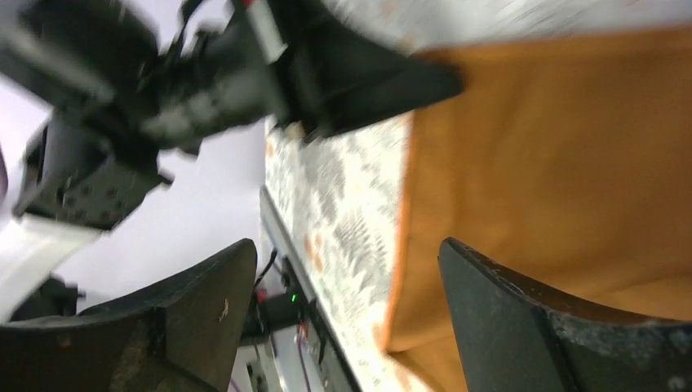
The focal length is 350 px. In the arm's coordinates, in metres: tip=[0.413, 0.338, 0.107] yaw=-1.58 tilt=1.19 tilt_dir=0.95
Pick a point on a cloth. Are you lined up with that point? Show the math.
Cloth: at (548, 177)
Spot straight below the gripper: (501, 211)
Offset right in the image ≈ 0.023 m
Offset up in the image ≈ 0.023 m
Image right, in the arm's axes = (cos(yaw), sin(yaw)) = (cos(-1.58), sin(-1.58)) = (-0.009, -1.000)
Image up, in the arm's axes = (-sin(yaw), cos(yaw)) = (1.000, -0.009)
Move = offset right * image right + offset up * image up = 0.023 * (-0.009, -1.000) + 0.023 * (1.000, -0.009) = (0.023, -0.023) m
New position = tip + move = (0.413, 0.338) + (0.023, -0.023) = (0.436, 0.315) m
Distance to move = sqrt(0.023^2 + (-0.023)^2) = 0.033 m
Lined up (within 0.02 m)? 0.033 >= 0.02, so no
